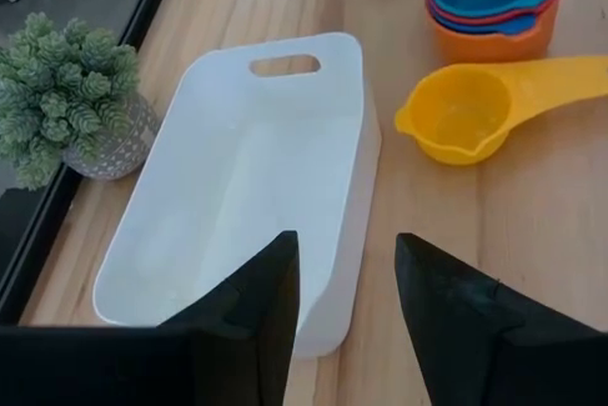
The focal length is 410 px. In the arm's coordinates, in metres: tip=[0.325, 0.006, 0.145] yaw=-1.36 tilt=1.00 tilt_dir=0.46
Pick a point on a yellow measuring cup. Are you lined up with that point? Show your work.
Yellow measuring cup: at (475, 99)
Going straight down, the gripper lands at: (431, 358)
Offset right in the image ~ 0.056 m
Offset up in the image ~ 0.150 m
Image right, in the arm's axes = (cos(yaw), sin(yaw)) = (cos(-1.36), sin(-1.36)) = (0.209, -0.978)
Image up, in the arm's axes = (-sin(yaw), cos(yaw)) = (0.978, 0.209)
Move = offset right * image right + offset up * image up = 0.056 * (0.209, -0.978) + 0.150 * (0.978, 0.209) = (0.158, -0.023) m
Goal = tip + move = (0.325, 0.006) + (0.158, -0.023) = (0.483, -0.017) m
Distance to move = sqrt(0.158**2 + (-0.023)**2) = 0.160 m
Lined up (within 0.02 m)? 0.160 >= 0.02, so no
